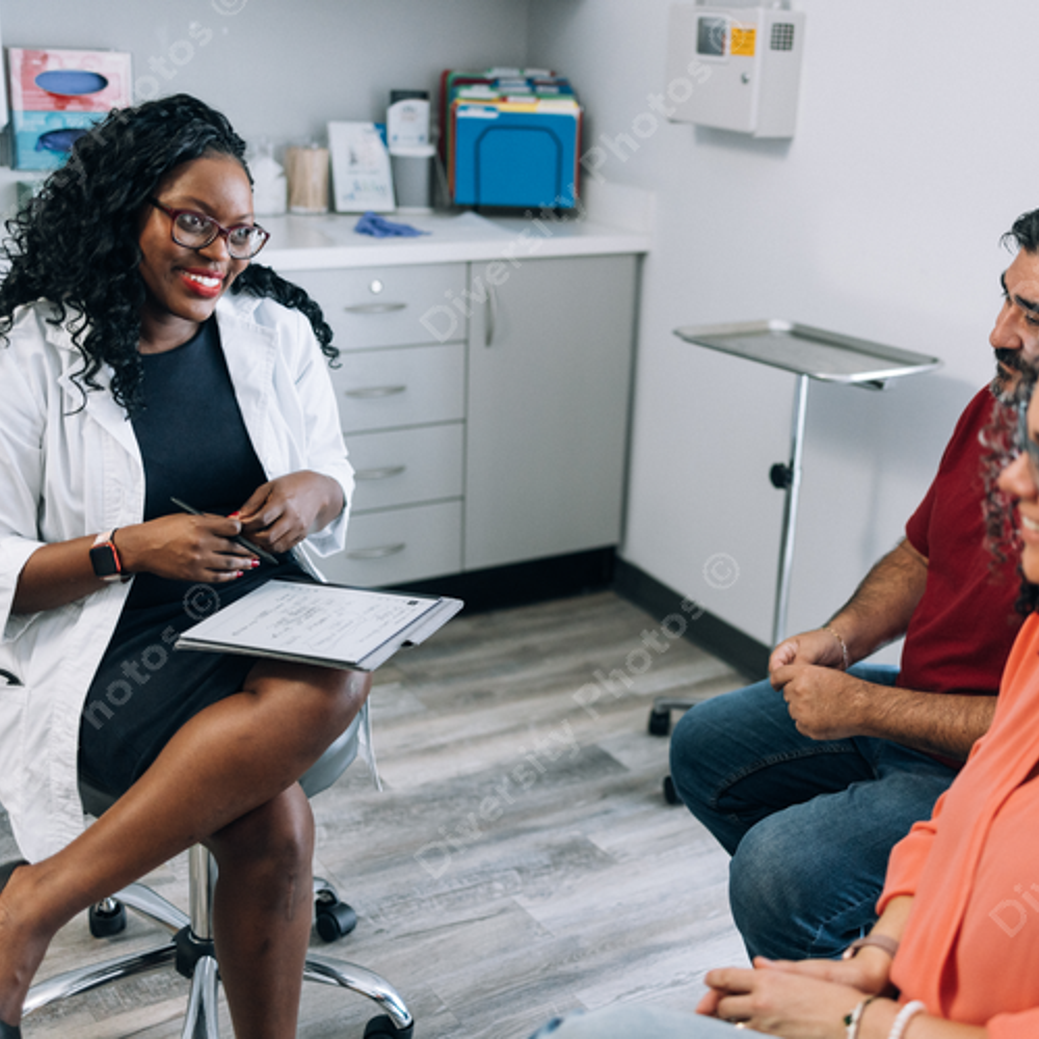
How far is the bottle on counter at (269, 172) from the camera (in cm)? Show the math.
Edges: (263, 139), (273, 215)
Physical size: about 18.4 cm
Size in the image = sqrt((273 - 263)^2 + (215 - 139)^2) = 77 px
Focal length: about 1300 px
Distance from the camera = focal length * physical size / size in the image = 1300 * 18.4 / 77 = 310.6 cm
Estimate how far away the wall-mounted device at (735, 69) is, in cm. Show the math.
Edges: (667, 67), (801, 67)
Physical size: about 27.3 cm
Size in the image = 801 - 667 = 134 px
Distance from the camera = focal length * physical size / size in the image = 1300 * 27.3 / 134 = 264.9 cm
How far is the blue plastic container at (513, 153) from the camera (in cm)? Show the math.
Edges: (448, 152), (577, 152)
Physical size: about 32.0 cm
Size in the image = 577 - 448 = 129 px
Distance from the camera = focal length * physical size / size in the image = 1300 * 32.0 / 129 = 322.5 cm
